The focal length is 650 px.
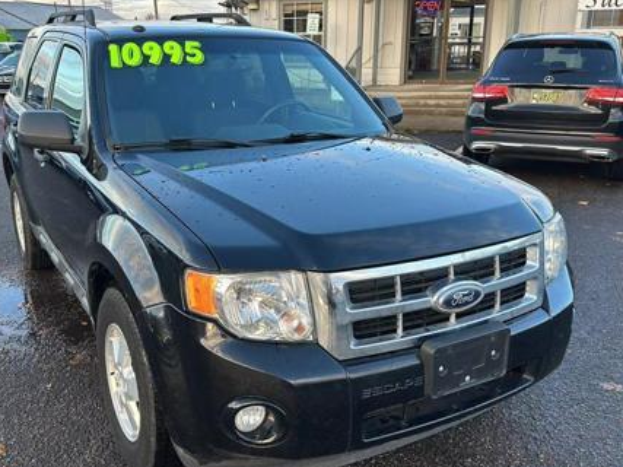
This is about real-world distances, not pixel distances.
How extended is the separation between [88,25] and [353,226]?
236 centimetres

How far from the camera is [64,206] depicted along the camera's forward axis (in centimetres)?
339

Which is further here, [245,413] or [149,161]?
[149,161]

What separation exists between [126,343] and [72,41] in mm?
2011

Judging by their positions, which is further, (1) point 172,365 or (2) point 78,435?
(2) point 78,435

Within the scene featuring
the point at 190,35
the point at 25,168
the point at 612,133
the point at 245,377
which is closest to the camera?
the point at 245,377

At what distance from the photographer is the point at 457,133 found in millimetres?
11964

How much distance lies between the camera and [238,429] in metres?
2.10

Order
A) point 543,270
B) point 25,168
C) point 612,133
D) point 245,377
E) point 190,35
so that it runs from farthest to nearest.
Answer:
point 612,133, point 25,168, point 190,35, point 543,270, point 245,377

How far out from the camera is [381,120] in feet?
12.5

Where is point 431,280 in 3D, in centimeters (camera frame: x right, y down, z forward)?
(40, 16, 222)

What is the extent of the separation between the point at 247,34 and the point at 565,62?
187 inches

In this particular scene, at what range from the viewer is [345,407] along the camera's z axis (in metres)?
2.07

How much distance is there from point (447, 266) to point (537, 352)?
0.60 meters

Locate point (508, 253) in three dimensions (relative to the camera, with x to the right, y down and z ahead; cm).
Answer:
(71, 7, 242)

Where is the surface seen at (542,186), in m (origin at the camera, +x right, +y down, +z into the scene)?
(2.69, -0.55, 7.81)

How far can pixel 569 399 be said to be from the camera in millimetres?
3303

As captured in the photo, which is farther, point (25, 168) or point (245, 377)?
point (25, 168)

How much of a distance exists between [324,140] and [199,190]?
1.02 metres

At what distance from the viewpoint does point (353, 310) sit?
2.10 metres

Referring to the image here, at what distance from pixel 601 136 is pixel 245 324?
6.11 m

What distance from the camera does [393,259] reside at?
214 centimetres

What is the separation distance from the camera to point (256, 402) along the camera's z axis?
2046mm
